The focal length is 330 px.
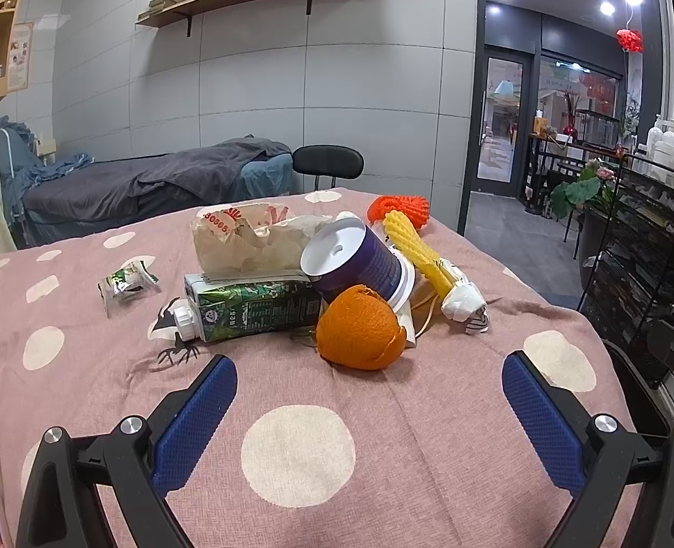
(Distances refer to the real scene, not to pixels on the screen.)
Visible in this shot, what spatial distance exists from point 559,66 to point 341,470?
502.6 cm

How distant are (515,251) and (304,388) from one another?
272.2 centimetres

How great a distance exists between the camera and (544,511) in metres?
0.11

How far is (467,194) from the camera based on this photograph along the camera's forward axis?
4.390 ft

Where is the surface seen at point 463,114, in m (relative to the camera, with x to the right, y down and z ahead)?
(0.517, -0.668, 1.181)

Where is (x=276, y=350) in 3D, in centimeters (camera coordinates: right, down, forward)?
(-4.9, 6.1, 25.6)

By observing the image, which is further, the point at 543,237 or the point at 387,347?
the point at 543,237

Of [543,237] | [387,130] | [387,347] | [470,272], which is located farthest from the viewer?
[543,237]

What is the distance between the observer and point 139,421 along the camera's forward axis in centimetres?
7.0

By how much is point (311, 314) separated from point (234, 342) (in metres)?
0.07

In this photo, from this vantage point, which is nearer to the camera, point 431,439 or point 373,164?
point 431,439

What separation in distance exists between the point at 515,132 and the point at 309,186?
3685 mm

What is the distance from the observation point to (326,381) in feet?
0.71

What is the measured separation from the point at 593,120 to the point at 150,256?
5029 millimetres

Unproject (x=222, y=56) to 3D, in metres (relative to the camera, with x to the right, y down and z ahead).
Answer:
(-0.598, -1.055, 1.296)

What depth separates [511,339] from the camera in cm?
23.0

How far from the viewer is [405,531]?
118 millimetres

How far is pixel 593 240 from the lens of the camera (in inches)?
64.23

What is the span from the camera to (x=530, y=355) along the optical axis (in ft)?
0.68

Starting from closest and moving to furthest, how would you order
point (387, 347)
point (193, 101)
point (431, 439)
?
point (431, 439) < point (387, 347) < point (193, 101)

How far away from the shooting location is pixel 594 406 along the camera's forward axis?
16.1 cm

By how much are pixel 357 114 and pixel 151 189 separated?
35.33 inches

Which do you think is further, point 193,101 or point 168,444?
point 193,101
